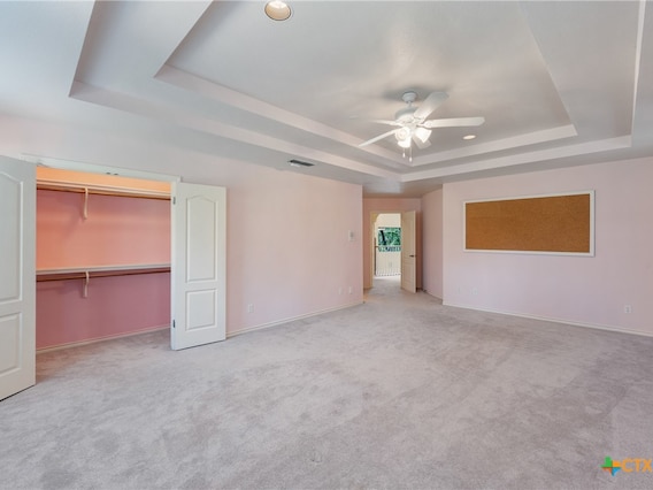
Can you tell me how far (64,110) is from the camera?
284 cm

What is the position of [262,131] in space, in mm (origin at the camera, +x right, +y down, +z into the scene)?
(-747, -1333, 3614)

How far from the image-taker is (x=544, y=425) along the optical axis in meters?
2.20

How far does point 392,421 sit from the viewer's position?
227cm

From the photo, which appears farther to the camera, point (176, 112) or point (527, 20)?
point (176, 112)

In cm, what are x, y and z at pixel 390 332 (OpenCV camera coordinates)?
(93, 127, 441)

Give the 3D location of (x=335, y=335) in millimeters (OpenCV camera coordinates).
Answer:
(127, 1284, 4350)

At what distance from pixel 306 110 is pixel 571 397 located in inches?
145

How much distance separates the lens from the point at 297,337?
14.1 ft

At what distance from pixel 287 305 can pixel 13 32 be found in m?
4.20

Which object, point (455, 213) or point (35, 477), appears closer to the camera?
point (35, 477)

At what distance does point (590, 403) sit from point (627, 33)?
2.70 meters

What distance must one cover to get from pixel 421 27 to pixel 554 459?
289 cm

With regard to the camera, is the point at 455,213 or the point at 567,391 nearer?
the point at 567,391

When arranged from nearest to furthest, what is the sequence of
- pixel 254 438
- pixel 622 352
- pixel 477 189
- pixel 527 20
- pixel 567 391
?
pixel 527 20, pixel 254 438, pixel 567 391, pixel 622 352, pixel 477 189

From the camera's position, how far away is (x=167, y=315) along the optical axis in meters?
4.83

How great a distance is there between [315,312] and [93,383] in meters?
3.32

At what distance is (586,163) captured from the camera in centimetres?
457

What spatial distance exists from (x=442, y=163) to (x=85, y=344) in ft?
19.2

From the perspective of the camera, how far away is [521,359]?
133 inches

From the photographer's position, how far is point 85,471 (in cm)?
182

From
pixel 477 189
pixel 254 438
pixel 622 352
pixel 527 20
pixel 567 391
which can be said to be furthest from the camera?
pixel 477 189

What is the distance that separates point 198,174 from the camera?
13.6 ft
